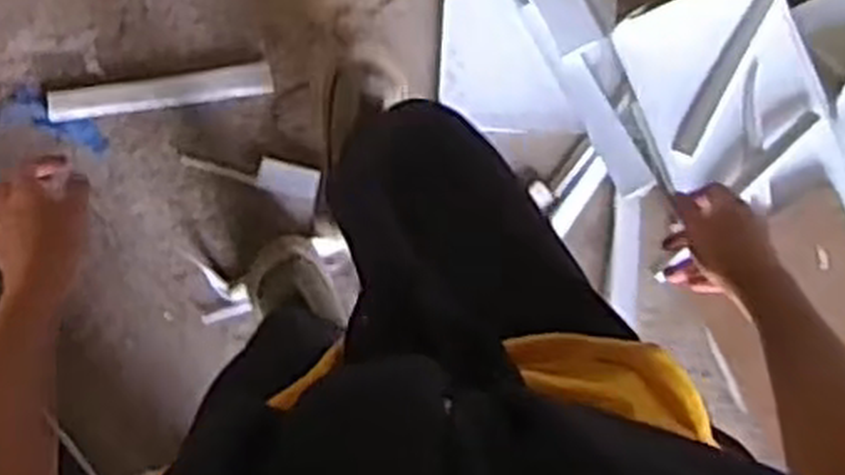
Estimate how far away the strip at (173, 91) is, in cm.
130.9
